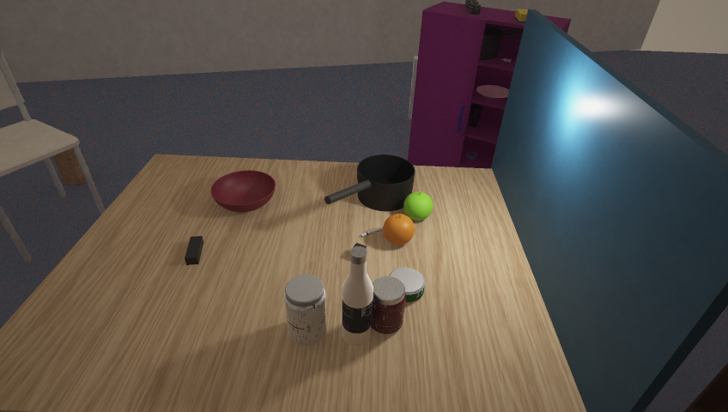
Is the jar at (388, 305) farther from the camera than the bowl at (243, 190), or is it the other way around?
bowl

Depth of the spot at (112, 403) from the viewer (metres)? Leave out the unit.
0.76

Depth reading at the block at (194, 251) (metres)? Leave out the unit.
1.05

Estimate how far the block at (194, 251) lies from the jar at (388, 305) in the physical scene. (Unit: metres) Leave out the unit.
0.52

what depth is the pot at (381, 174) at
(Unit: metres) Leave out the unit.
1.36

